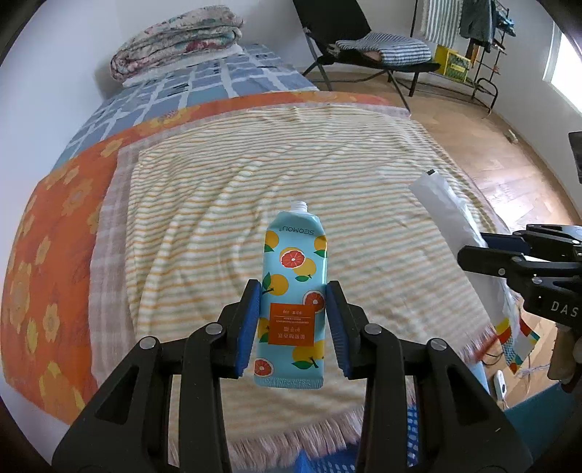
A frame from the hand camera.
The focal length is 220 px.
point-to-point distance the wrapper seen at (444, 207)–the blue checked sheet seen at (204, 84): 80.4 cm
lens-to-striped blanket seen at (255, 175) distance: 28.8 cm
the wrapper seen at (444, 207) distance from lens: 14.0 cm
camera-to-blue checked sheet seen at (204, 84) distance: 61.9 cm
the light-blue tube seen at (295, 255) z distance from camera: 12.0 cm
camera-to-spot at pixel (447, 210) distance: 13.9 cm
